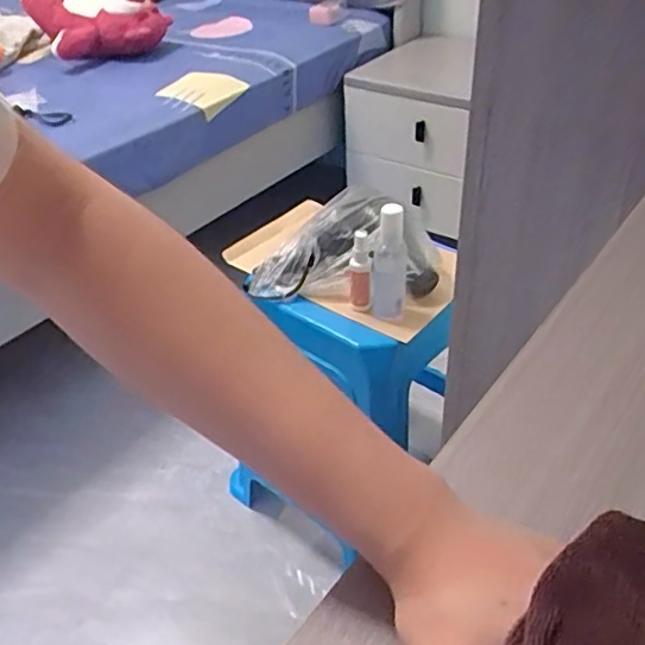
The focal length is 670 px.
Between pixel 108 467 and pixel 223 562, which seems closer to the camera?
pixel 223 562

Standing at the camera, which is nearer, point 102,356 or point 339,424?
point 339,424

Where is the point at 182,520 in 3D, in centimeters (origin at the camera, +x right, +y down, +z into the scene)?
(-26.3, 37.3, 126.0)

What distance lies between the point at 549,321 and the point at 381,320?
0.526 m

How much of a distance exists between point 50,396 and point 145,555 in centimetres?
54.4

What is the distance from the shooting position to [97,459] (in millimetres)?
1468

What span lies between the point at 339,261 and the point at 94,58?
1.086 meters

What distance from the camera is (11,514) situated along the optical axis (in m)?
1.319

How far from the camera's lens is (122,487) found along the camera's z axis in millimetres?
1364

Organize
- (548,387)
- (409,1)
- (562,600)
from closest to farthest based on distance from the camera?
(562,600), (548,387), (409,1)

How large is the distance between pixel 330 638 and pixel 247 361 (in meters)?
0.113

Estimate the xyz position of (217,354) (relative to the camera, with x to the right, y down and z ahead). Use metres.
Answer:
(-0.043, 0.013, 0.279)

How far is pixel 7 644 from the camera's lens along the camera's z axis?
3.569 ft

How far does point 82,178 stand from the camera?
11.00 inches

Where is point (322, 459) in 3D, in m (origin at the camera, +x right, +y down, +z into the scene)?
(0.000, 0.053, 0.260)

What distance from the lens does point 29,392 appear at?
1569 mm

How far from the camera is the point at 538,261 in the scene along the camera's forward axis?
0.909 m

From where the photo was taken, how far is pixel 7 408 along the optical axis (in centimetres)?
154.4

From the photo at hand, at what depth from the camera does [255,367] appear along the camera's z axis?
276 mm

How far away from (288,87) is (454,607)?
1.548 metres

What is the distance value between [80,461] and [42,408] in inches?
7.08

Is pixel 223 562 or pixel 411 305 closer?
pixel 411 305

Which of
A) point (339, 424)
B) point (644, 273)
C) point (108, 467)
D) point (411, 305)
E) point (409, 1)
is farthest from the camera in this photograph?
point (409, 1)
